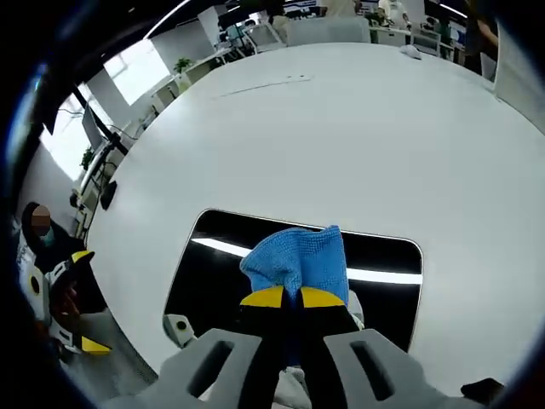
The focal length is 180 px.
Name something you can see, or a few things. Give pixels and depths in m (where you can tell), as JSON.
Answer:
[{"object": "blue cleaning cloth", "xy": [300, 259], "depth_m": 0.116}, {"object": "dark rectangular mirror", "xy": [216, 276]}]

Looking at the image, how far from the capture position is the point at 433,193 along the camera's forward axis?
0.460 ft

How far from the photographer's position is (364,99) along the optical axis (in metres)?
0.24

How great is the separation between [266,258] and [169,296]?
0.14 meters

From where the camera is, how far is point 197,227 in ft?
0.62

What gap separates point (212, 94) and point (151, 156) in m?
0.27

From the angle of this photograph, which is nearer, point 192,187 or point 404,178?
point 404,178

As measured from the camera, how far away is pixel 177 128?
1.265 feet

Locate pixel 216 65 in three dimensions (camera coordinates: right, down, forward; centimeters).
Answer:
(-139.2, -303.1, 272.3)

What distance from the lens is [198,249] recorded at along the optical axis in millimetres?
175

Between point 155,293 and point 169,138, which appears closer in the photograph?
point 155,293

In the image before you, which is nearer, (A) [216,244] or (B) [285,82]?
(A) [216,244]

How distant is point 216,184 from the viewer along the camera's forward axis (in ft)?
0.73

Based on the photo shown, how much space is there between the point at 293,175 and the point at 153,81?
4905mm

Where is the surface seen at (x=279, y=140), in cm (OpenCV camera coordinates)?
(-0.3, -9.3, 23.4)

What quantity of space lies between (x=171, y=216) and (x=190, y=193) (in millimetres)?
43

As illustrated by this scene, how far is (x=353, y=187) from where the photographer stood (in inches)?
6.64

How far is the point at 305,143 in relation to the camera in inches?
8.56
